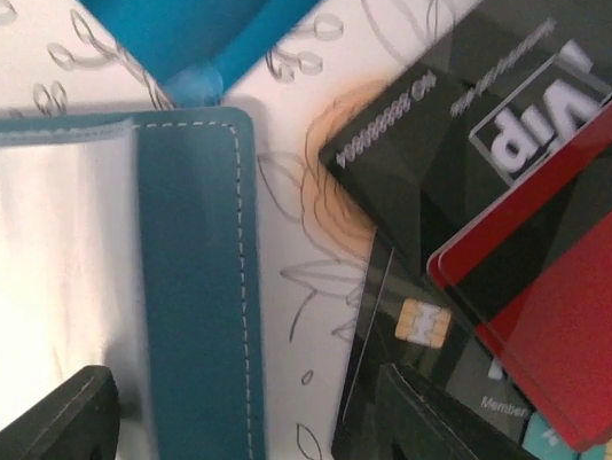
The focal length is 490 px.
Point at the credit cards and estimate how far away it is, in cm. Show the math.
Pixel: (511, 122)
Edge pixels: (457, 26), (564, 143)
Size in pixels = sqrt((564 - 457)^2 + (143 - 26)^2) = 159 px
Physical size ≈ 3.4 cm
Distance from the camera = focal length * physical size / size in pixels = 490 * 3.4 / 159 = 10.5 cm
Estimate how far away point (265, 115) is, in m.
0.104
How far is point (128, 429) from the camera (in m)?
0.102
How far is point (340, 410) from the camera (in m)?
0.107
